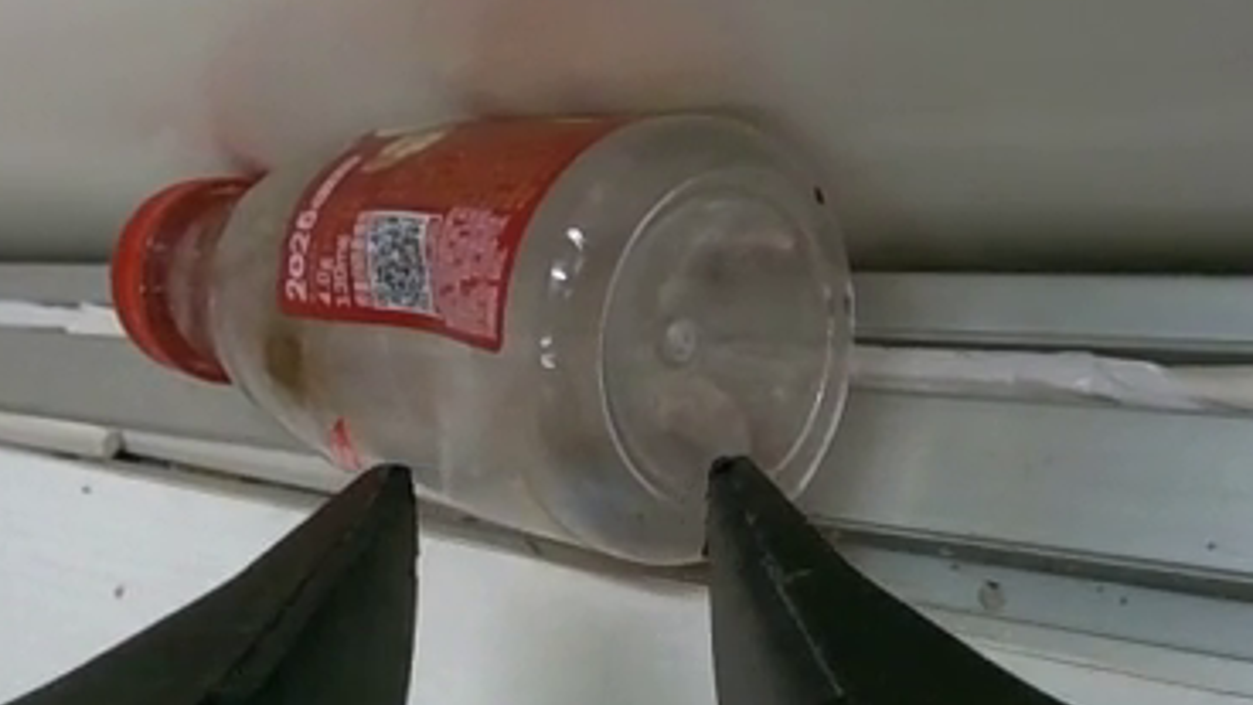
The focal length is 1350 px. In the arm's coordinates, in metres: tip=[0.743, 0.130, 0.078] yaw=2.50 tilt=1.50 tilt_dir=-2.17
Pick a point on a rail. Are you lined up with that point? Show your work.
Rail: pixel (1217, 447)
Going straight down, the gripper lands at: (655, 554)
Gap right in the picture ≈ 0.061 m
Gap up in the picture ≈ 0.008 m
Picture right, in the arm's axes = (cos(yaw), sin(yaw)) = (cos(2.50), sin(2.50)) = (-0.801, 0.598)
Picture up, in the arm's axes = (-sin(yaw), cos(yaw)) = (-0.598, -0.801)
Move = gap right × picture right + gap up × picture up = 0.061 × (-0.801, 0.598) + 0.008 × (-0.598, -0.801) = (-0.054, 0.030) m
Goal = tip + move = (0.743, 0.130) + (-0.054, 0.030) = (0.689, 0.160) m
Distance to move = √((-0.054)² + 0.030²) = 0.062 m
Lined up (within 0.02 m)? 0.062 ≥ 0.02, so no
